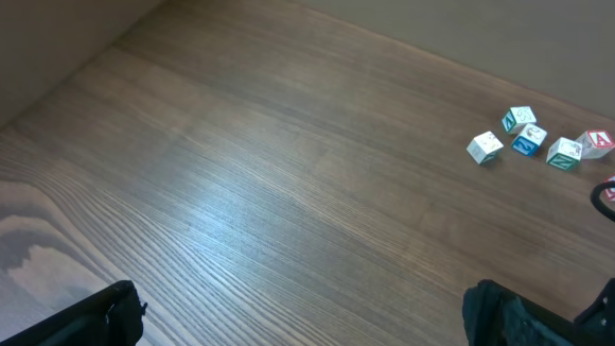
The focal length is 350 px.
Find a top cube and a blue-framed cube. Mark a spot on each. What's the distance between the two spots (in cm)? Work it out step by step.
Top cube: pixel (521, 117), depth ≈ 51.2 cm
Blue-framed cube: pixel (532, 135), depth ≈ 49.5 cm
Difference across the image ≈ 3.0 cm
Depth difference = 51.2 - 49.5 = 1.7 cm
Total distance = √(difference across the image² + depth difference²) = √(3.0² + 1.7²) = 3.4 cm
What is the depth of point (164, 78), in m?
0.596
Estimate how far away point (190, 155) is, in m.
0.515
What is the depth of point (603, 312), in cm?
31.3
